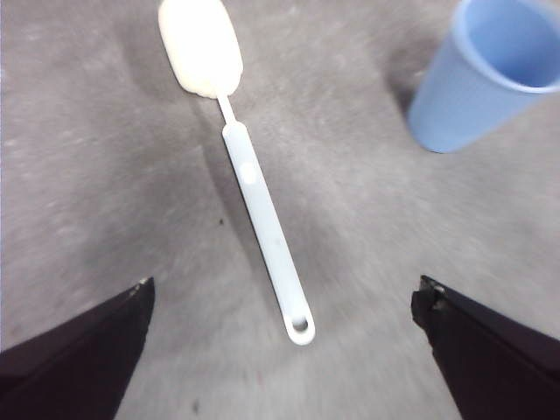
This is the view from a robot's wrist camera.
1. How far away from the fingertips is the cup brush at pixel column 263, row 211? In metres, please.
0.178 m.
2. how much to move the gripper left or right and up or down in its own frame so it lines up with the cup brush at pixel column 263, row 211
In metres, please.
Left 0.018 m and down 0.034 m.
